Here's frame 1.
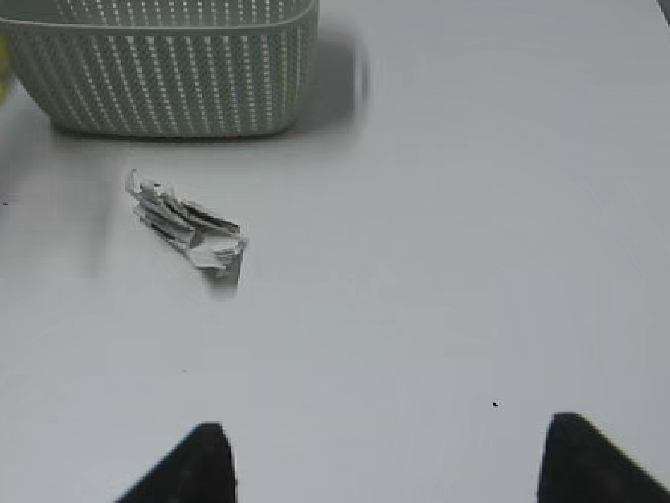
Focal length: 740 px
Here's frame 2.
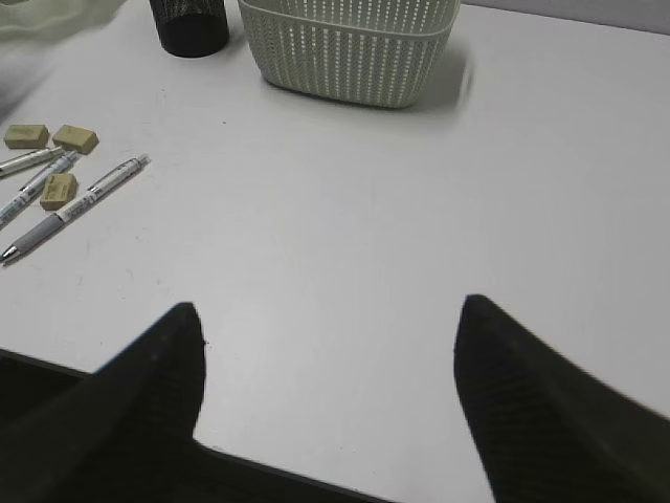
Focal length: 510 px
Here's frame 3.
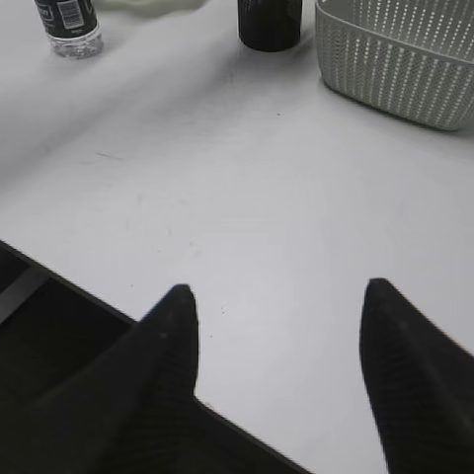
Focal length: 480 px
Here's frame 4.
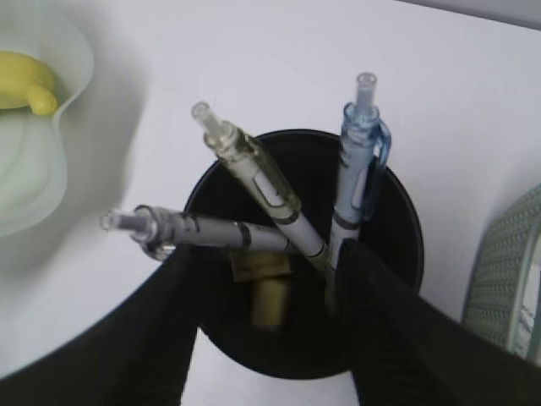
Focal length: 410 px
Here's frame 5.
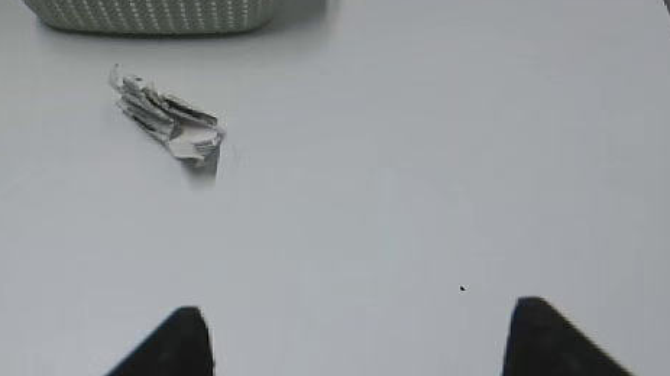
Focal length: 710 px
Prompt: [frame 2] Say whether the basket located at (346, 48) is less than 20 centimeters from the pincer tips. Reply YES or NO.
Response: NO

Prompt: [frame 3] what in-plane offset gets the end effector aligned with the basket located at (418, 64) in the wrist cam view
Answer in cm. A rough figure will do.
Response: 13 centimeters right and 2 centimeters up

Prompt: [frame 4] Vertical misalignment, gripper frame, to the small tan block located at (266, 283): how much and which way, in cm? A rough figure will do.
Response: 4 centimeters down

